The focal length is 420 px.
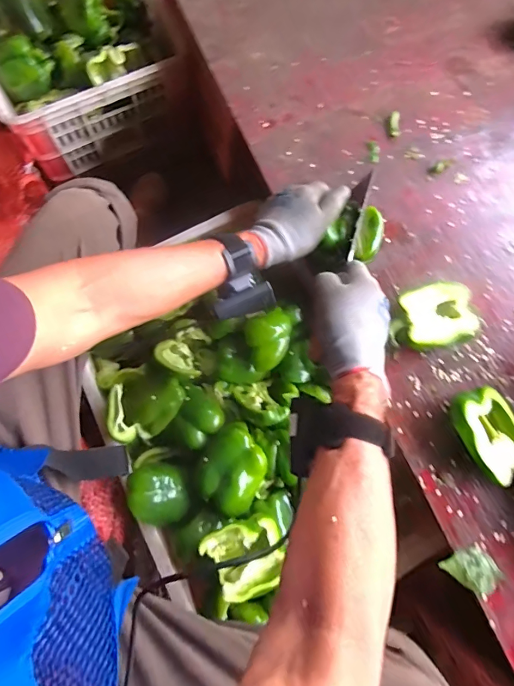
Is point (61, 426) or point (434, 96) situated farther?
point (434, 96)

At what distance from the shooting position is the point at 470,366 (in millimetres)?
544

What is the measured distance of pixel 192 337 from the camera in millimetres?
571

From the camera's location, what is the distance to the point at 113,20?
70.0cm

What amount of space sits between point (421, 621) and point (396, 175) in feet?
2.228

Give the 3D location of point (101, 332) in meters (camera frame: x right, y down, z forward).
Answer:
(-0.138, -0.011, 0.362)

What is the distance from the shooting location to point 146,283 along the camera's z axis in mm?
368

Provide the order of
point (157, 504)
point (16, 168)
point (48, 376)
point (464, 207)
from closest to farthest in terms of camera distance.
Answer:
1. point (48, 376)
2. point (157, 504)
3. point (464, 207)
4. point (16, 168)

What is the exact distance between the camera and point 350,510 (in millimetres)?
328

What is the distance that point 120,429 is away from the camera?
53.5 centimetres

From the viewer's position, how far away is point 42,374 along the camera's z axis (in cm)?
44.0

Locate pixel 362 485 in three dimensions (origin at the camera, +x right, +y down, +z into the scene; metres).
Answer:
(0.075, 0.099, 0.337)

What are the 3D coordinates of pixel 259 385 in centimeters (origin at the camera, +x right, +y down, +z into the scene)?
(0.0, 5.1, 58.2)

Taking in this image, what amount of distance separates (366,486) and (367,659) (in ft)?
0.312

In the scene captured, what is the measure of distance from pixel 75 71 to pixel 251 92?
0.371 metres

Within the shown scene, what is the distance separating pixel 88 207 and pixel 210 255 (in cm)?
17.0

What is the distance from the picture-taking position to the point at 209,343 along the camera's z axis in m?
0.578

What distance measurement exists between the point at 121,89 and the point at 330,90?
0.365 m

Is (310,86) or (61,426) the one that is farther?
(310,86)

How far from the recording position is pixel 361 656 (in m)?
0.288

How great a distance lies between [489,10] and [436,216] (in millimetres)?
405

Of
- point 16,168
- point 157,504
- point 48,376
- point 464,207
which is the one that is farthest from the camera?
point 16,168

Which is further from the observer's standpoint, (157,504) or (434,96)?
(434,96)
